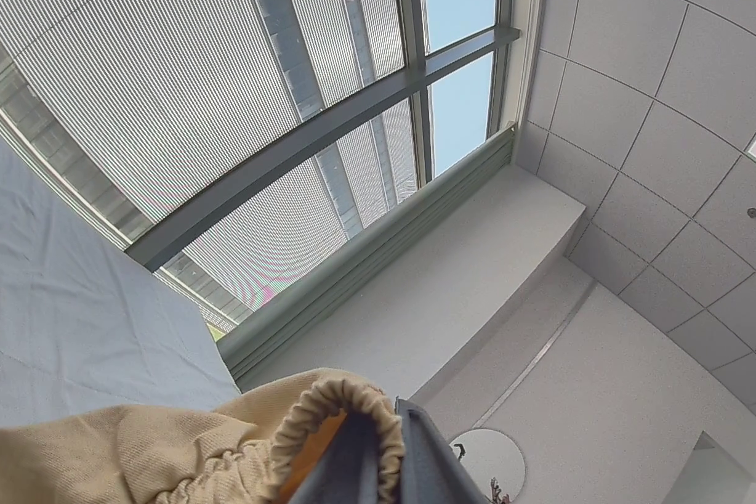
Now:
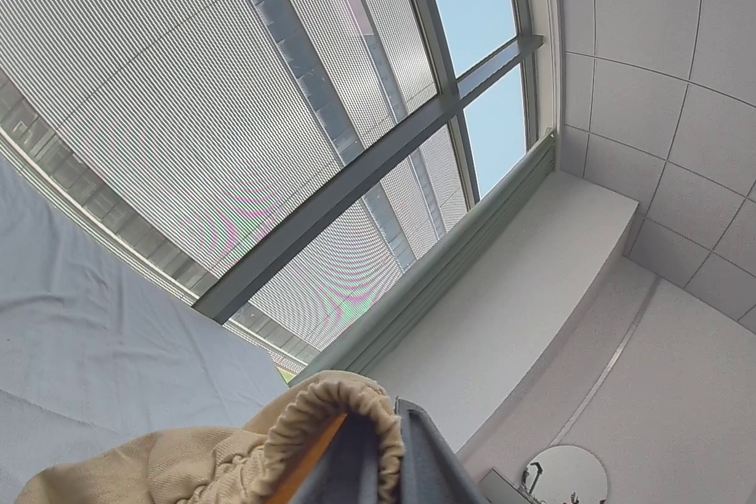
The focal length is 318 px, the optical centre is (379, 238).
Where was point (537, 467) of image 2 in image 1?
[460, 449]
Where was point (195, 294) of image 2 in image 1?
[128, 238]
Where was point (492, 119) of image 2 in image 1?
[456, 102]
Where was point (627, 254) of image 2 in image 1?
[567, 255]
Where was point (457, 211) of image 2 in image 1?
[409, 187]
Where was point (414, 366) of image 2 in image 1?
[345, 336]
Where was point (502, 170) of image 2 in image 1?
[458, 154]
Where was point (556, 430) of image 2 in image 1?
[480, 414]
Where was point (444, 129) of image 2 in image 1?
[405, 103]
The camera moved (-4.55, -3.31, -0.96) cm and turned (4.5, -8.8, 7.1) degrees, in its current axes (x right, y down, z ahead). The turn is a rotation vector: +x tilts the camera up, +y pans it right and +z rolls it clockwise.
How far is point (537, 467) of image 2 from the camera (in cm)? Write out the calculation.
Match in image 1: (460, 449)
Lens distortion: too large to triangulate
Estimated depth ≈ 187.0 cm
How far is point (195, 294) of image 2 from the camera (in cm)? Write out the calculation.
Match in image 1: (128, 238)
Lens distortion: too large to triangulate
Estimated depth ≈ 128.4 cm
